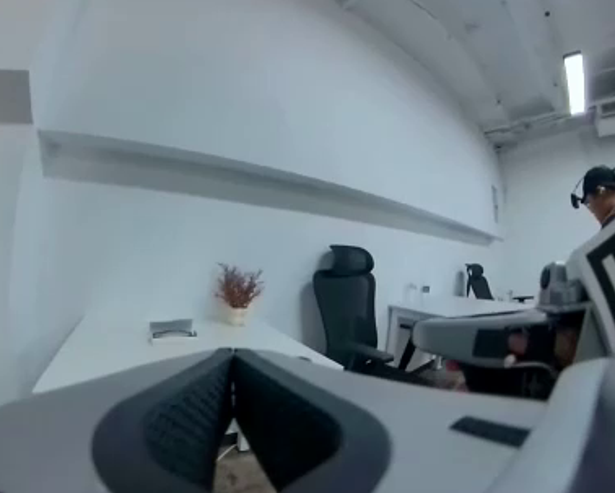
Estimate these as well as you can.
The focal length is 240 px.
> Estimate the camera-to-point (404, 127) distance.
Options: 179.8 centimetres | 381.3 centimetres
179.8 centimetres
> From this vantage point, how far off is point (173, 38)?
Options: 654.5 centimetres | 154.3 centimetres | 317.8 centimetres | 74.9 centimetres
74.9 centimetres
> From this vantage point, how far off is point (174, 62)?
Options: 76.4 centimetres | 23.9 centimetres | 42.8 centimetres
76.4 centimetres
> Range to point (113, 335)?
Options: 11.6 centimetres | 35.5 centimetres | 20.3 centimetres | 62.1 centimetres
62.1 centimetres
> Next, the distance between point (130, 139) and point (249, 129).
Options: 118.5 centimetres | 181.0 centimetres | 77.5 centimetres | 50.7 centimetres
50.7 centimetres
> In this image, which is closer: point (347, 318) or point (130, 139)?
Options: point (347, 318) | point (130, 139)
point (130, 139)
